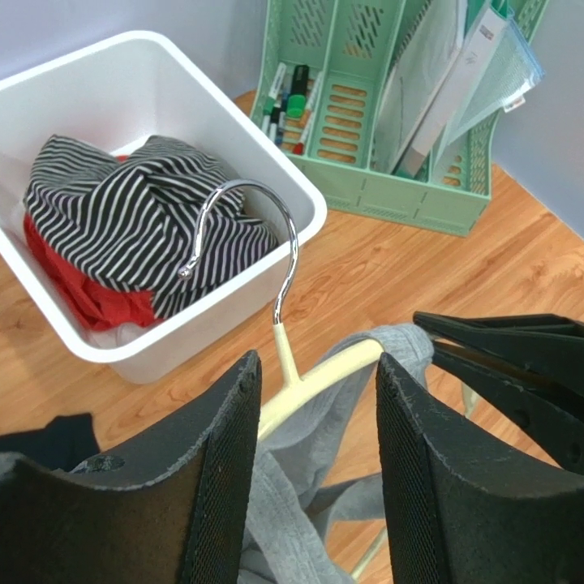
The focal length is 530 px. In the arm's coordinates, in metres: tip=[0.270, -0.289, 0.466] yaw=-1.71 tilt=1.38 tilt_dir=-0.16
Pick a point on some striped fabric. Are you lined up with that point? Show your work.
Striped fabric: at (109, 208)
Where the gripper would land if lowered vertically: (270, 526)
Error right in the image ≈ -0.166 m
Error up in the image ≈ 0.243 m
Image right, in the arm's axes = (cos(yaw), sin(yaw)) = (cos(-1.71), sin(-1.71)) = (-0.139, -0.990)
Image up, in the arm's axes = (-sin(yaw), cos(yaw)) = (0.990, -0.139)
Move = error right · image right + error up · image up = -0.166 · (-0.139, -0.990) + 0.243 · (0.990, -0.139) = (0.264, 0.131) m
Target = tip + move = (0.270, -0.289) + (0.264, 0.131) = (0.534, -0.158) m
Length of the move = √(0.264² + 0.131²) = 0.295 m
Lined up (within 0.02 m)? 0.295 ≥ 0.02, so no
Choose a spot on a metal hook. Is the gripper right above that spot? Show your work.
Metal hook: at (186, 272)
Where the gripper would land if lowered vertically: (270, 526)
Error right in the image ≈ -0.096 m
Error up in the image ≈ 0.201 m
Image right, in the arm's axes = (cos(yaw), sin(yaw)) = (cos(-1.71), sin(-1.71)) = (-0.139, -0.990)
Image up, in the arm's axes = (-sin(yaw), cos(yaw)) = (0.990, -0.139)
Move = error right · image right + error up · image up = -0.096 · (-0.139, -0.990) + 0.201 · (0.990, -0.139) = (0.212, 0.067) m
Target = tip + move = (0.270, -0.289) + (0.212, 0.067) = (0.482, -0.222) m
Length of the move = √(0.212² + 0.067²) = 0.222 m
Lined up (within 0.02 m)? 0.222 ≥ 0.02, so no
